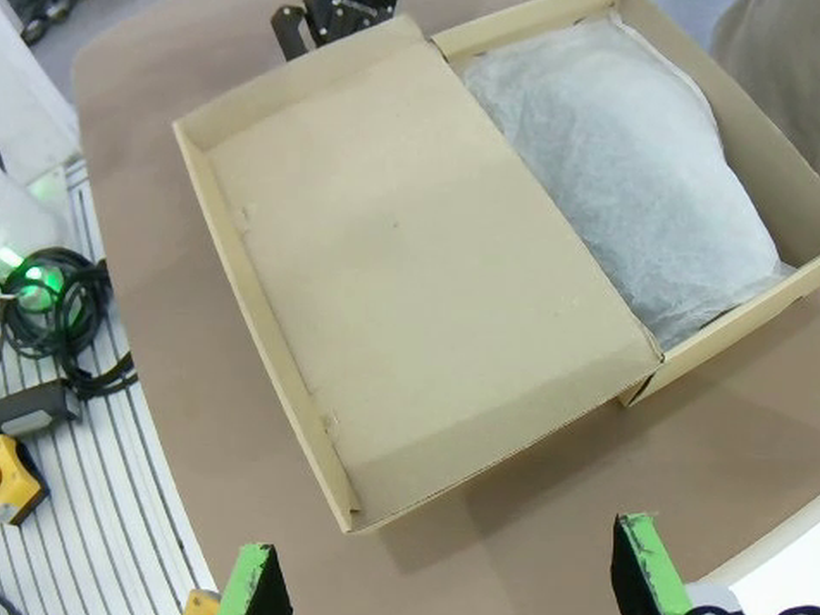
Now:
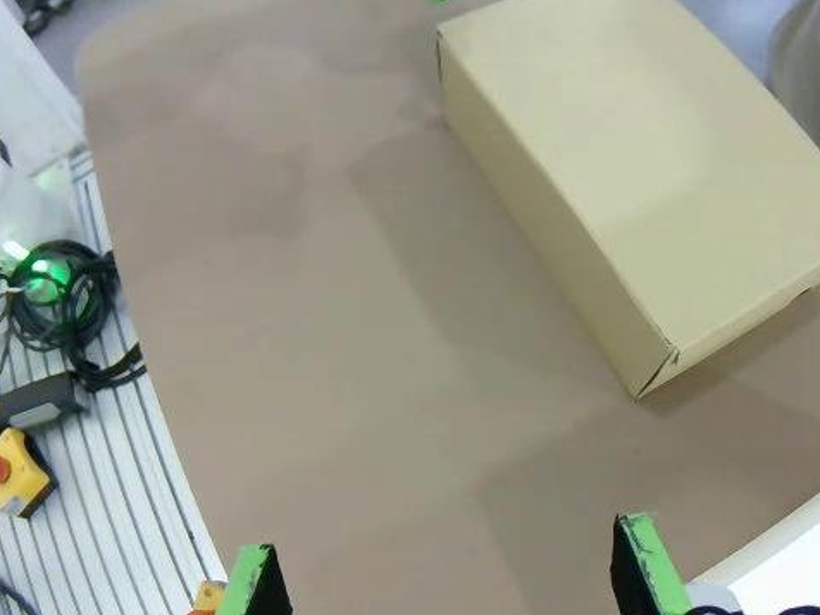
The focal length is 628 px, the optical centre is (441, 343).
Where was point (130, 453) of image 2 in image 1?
[121, 462]
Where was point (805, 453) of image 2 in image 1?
[797, 462]
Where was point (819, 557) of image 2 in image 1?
[811, 565]
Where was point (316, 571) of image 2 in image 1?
[305, 580]
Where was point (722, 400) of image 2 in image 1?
[714, 409]
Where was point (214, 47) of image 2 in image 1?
[209, 57]
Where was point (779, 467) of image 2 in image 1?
[771, 476]
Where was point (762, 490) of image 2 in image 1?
[754, 498]
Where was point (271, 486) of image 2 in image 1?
[261, 495]
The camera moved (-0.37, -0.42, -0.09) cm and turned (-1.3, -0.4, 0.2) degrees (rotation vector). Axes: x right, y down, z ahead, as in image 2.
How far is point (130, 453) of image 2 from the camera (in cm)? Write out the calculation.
In image 1: (121, 462)
Lens distortion: too large to triangulate
Depth by eye ≈ 60.6 cm
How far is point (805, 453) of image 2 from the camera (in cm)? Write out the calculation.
In image 1: (797, 462)
Lens distortion: too large to triangulate
Depth by eye ≈ 41.0 cm
